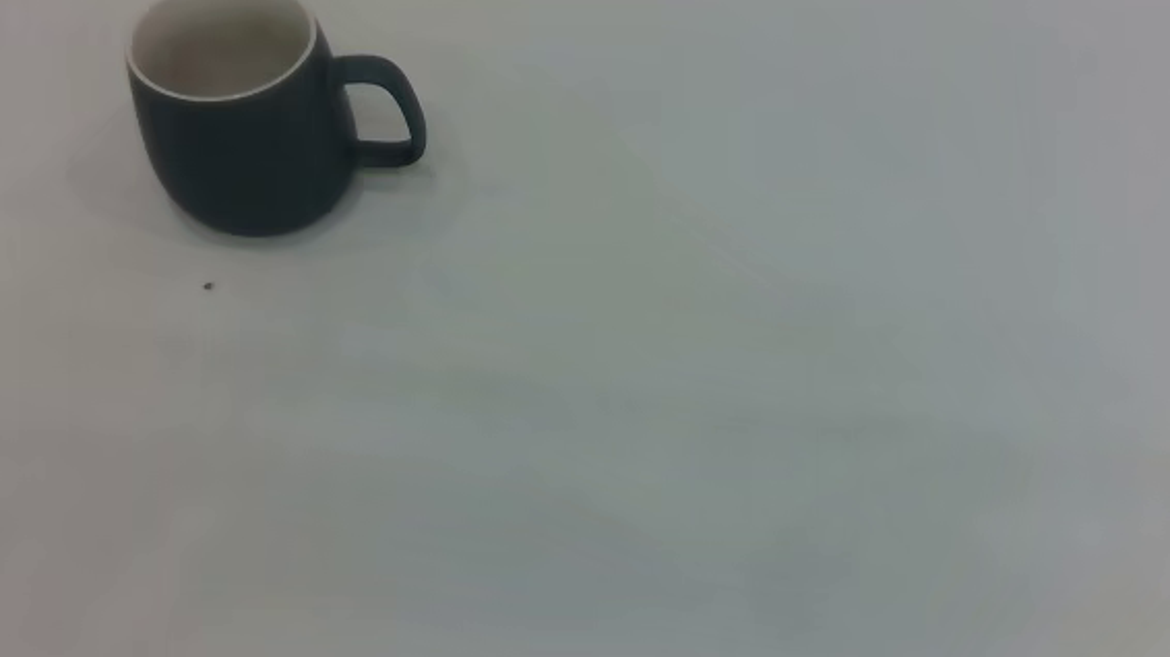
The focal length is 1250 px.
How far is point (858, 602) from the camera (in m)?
0.519
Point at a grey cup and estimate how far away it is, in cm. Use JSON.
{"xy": [242, 122], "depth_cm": 54.2}
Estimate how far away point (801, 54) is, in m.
0.686
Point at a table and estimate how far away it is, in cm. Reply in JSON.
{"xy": [825, 366], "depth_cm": 57.9}
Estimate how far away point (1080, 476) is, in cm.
55.3
